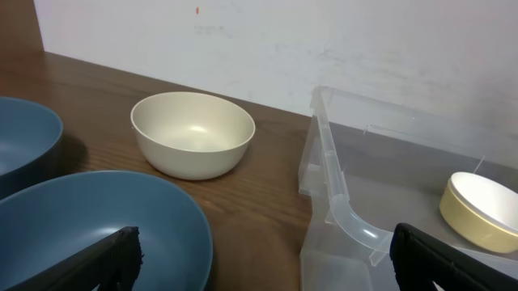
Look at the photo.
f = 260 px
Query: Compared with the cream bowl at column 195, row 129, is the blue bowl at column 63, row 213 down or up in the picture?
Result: down
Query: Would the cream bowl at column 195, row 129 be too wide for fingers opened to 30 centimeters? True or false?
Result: False
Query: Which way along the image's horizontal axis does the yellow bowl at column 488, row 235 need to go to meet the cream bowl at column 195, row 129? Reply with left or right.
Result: left
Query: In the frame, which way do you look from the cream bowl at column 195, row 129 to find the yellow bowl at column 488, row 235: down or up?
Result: down
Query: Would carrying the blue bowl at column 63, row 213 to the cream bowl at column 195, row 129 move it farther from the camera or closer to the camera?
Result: farther
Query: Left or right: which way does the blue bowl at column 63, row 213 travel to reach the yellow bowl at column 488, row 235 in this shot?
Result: right
